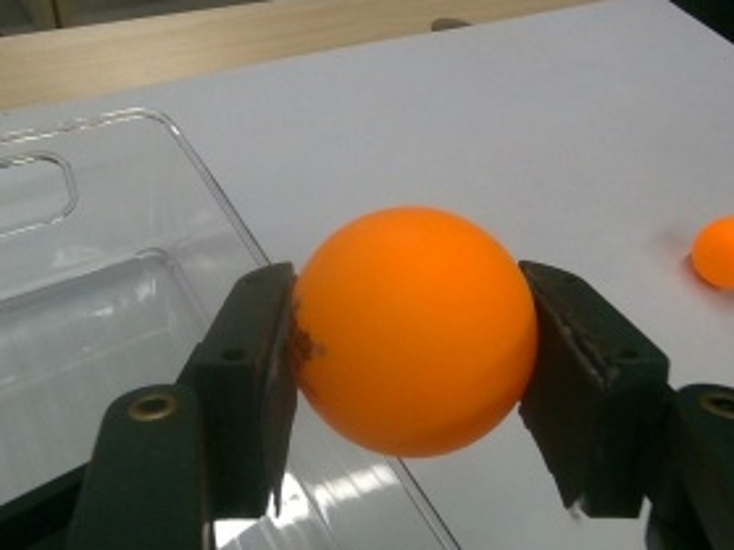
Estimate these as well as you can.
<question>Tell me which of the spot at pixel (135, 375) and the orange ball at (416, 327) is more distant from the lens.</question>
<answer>The spot at pixel (135, 375).</answer>
